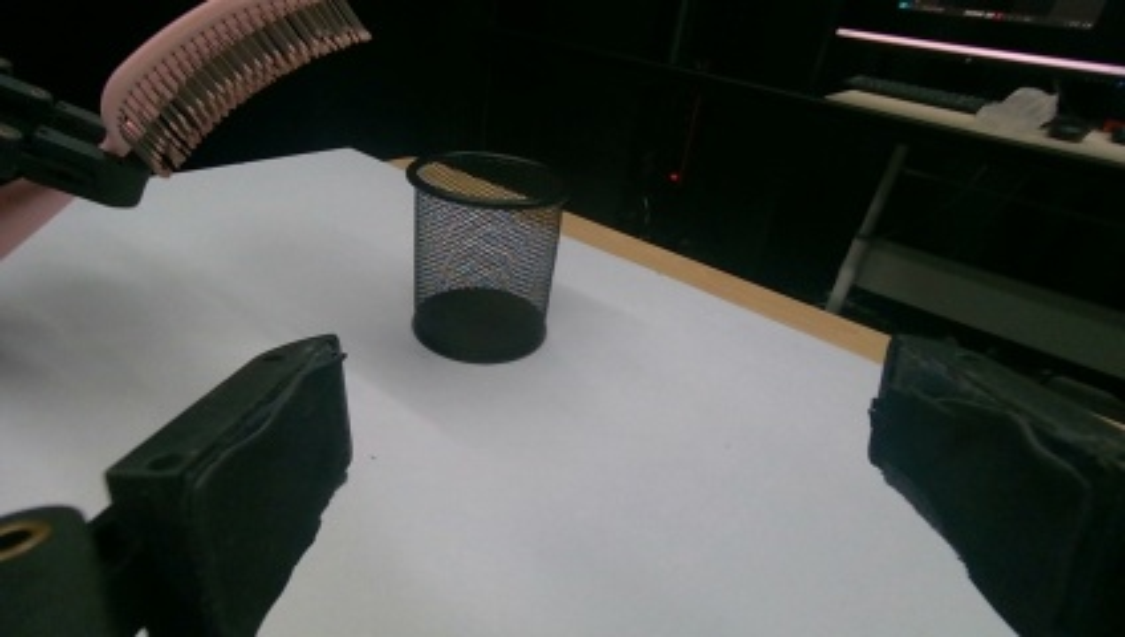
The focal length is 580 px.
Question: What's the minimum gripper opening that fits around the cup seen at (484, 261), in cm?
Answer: 7.8 cm

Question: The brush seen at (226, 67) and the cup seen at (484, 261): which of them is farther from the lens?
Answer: The cup

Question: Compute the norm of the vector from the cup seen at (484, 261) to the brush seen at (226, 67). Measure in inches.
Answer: 5.6 in

